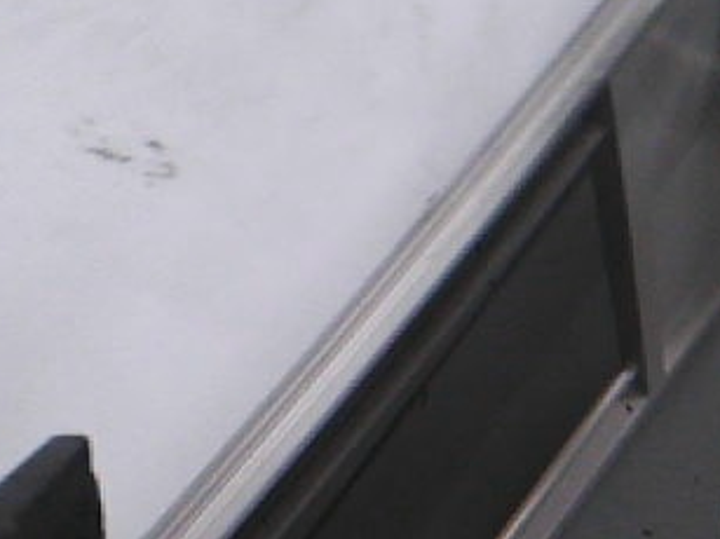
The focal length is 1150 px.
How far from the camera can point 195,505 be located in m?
0.335

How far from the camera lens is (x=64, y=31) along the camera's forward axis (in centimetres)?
29.9

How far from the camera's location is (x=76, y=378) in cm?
31.5

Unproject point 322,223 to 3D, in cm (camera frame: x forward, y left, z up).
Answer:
(34.3, 1.1, 1.4)

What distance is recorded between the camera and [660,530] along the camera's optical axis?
114.4cm

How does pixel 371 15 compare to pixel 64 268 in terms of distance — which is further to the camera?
pixel 371 15

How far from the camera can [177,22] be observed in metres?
0.312

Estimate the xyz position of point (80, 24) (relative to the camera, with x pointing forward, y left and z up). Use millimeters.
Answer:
(300, 72, 64)

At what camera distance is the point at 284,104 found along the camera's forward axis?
331mm

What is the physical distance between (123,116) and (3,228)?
0.042 m

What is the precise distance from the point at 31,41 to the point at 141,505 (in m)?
0.130

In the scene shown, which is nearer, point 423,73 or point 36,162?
point 36,162

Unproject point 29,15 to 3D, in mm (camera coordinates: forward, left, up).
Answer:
(294, 83, 64)

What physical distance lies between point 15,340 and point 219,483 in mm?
72

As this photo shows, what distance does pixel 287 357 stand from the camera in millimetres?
345

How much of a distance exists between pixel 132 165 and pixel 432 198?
0.317ft

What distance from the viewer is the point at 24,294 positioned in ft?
0.998

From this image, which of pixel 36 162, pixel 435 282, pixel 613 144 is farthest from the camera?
pixel 613 144

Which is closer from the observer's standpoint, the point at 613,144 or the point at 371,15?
the point at 371,15

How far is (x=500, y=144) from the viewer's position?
366 mm

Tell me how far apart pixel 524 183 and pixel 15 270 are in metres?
0.157

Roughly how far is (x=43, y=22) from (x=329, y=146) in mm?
88

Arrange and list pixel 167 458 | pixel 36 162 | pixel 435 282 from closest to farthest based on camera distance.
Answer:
pixel 36 162
pixel 167 458
pixel 435 282
